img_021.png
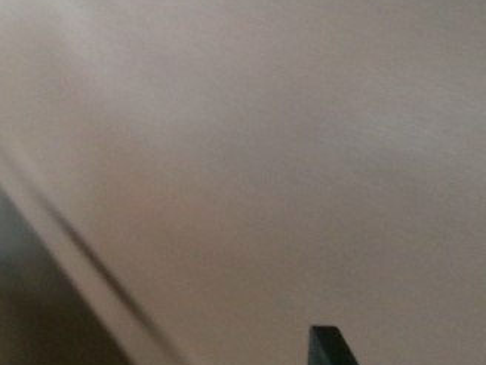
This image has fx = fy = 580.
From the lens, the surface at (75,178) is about 411 mm away.
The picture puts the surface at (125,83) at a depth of 380 mm.
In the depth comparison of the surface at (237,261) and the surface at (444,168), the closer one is the surface at (444,168).
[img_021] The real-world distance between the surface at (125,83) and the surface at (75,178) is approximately 83 mm.
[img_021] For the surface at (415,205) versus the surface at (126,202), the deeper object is the surface at (126,202).
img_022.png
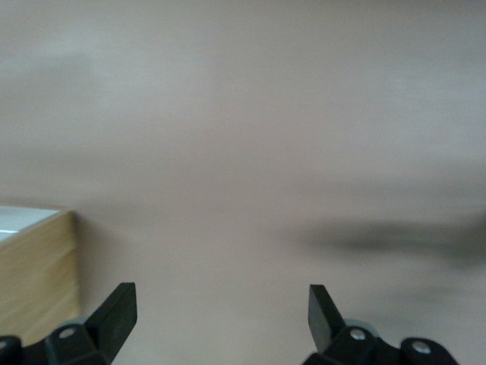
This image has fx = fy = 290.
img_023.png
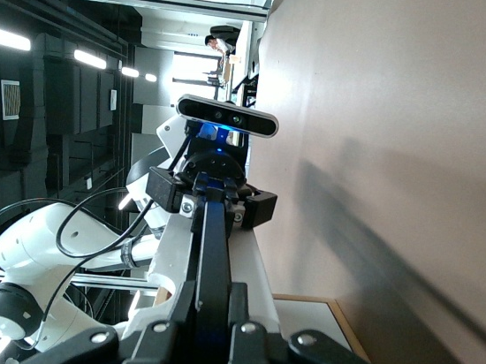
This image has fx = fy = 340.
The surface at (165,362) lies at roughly 95 mm from the camera.
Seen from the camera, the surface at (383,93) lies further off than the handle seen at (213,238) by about 144 mm.
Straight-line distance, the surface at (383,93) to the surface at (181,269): 251 mm.
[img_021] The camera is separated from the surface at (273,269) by 284 mm.
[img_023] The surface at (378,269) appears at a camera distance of 313 mm.
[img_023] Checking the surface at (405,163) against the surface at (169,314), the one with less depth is the surface at (169,314).
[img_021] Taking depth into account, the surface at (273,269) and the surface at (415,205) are 77 mm apart.
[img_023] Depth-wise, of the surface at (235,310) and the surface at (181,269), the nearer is the surface at (235,310).
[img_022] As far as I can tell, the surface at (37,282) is 458 mm from the camera.
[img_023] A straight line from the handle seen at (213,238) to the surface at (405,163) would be 186 mm long.
